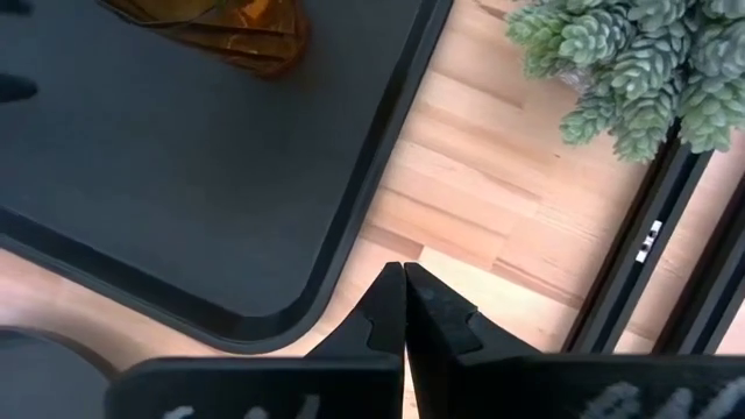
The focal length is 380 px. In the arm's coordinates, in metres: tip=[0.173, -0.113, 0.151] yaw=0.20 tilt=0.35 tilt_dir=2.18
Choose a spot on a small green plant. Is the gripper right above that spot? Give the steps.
Small green plant: at (658, 48)
Where the gripper would land: (418, 229)
Offset right in the picture: about 0.094 m
Offset up in the picture: about 0.081 m
Picture right, in the arm's axes = (cos(yaw), sin(yaw)) = (cos(0.20), sin(0.20)) = (0.980, 0.199)
Picture up, in the arm's axes = (-sin(yaw), cos(yaw)) = (-0.199, 0.980)
Move = offset right * picture right + offset up * picture up = 0.094 * (0.980, 0.199) + 0.081 * (-0.199, 0.980) = (0.076, 0.098) m
Target = tip + move = (0.173, -0.113) + (0.076, 0.098) = (0.249, -0.015) m
Distance to move = sqrt(0.076^2 + 0.098^2) = 0.124 m
Lined up (within 0.02 m)? 0.124 >= 0.02, so no
